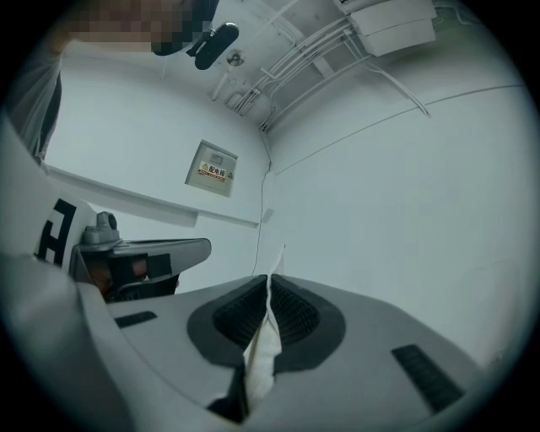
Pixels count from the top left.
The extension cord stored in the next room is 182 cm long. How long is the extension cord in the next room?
182 cm
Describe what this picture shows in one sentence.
A fisheye view shows a grey gripper with a thin, crumpled white strip at its dark ribbed center, in a room with pale walls, a labelled panel box and pipes along the ceiling.
Of the wall sign at (213, 170) and the surface at (310, 270), which has the smaller depth?
The surface at (310, 270).
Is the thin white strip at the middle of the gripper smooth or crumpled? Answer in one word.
Crumpled
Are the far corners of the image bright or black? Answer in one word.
Black
